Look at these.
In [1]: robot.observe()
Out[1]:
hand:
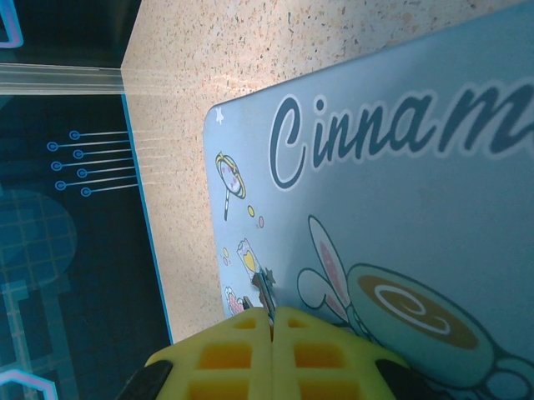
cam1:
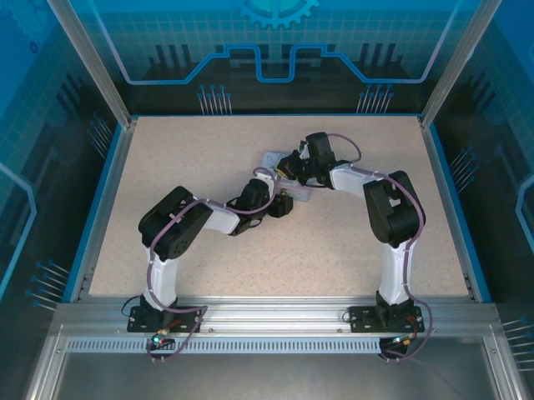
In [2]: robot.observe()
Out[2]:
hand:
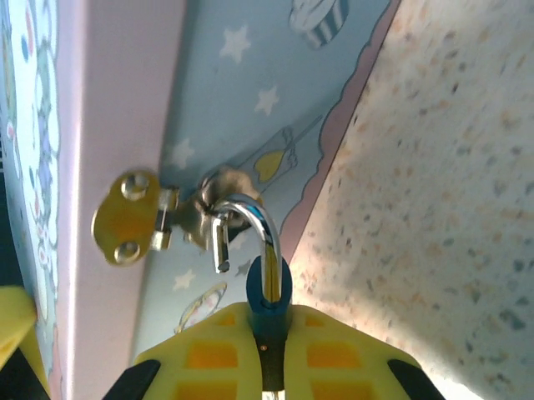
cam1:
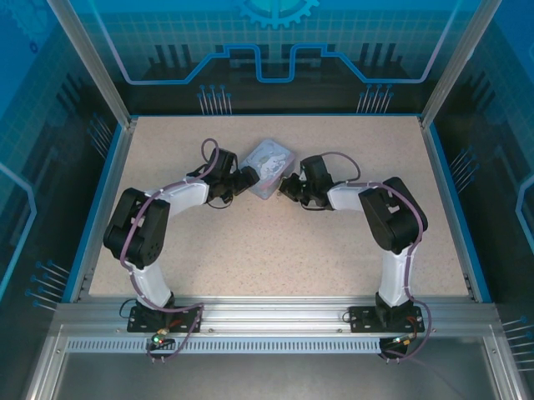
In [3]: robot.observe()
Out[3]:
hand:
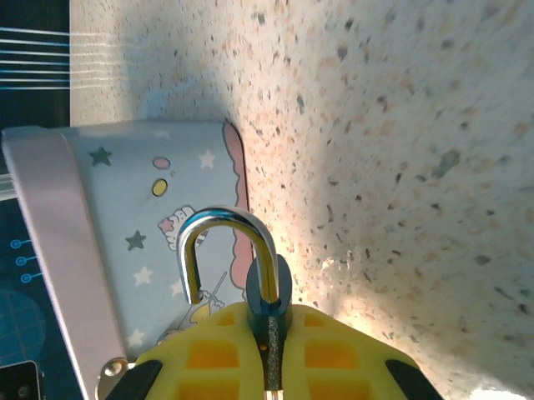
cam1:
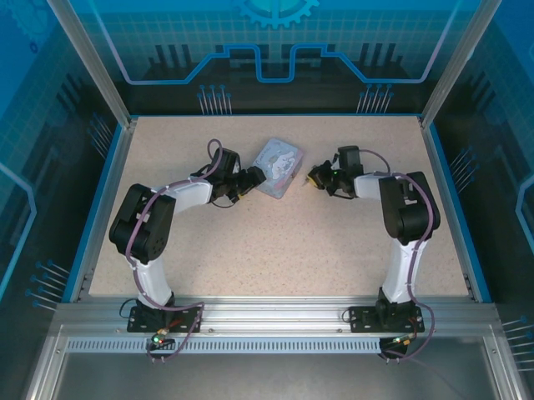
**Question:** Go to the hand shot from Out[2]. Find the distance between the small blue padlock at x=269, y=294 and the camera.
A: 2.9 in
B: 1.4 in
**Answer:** A

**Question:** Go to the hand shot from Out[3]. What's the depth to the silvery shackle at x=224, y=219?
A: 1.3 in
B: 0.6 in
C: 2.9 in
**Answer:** C

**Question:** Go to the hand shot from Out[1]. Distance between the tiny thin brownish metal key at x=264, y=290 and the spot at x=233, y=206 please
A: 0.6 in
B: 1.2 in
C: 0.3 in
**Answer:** B

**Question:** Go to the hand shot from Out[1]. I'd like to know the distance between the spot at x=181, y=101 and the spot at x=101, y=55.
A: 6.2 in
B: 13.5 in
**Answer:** B

